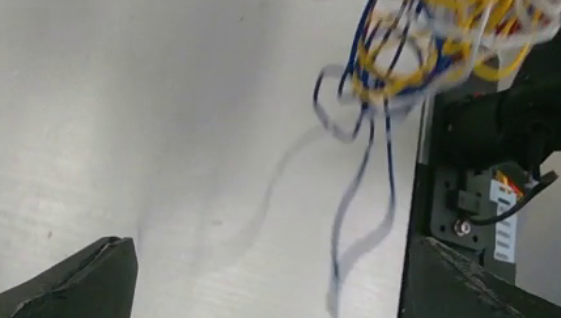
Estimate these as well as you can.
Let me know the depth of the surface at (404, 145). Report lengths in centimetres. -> 49 cm
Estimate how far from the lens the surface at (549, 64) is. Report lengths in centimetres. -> 42 cm
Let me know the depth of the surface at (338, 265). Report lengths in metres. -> 0.43 m
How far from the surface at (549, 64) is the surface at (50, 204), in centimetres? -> 36 cm
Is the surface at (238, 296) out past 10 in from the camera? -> yes
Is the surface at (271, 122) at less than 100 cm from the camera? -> yes
